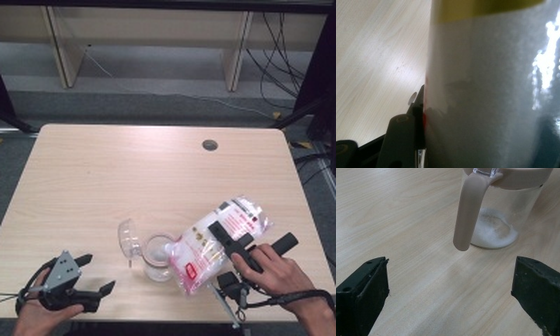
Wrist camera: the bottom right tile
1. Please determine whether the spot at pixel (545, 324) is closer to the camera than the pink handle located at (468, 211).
Yes
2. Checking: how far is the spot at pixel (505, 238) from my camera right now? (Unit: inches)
7.7 inches
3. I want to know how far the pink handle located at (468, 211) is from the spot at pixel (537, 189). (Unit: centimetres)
7.1 centimetres
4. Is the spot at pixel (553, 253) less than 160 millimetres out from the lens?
No
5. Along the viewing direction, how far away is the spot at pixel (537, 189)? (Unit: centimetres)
15.6 centimetres
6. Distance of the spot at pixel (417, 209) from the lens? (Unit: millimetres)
246 millimetres
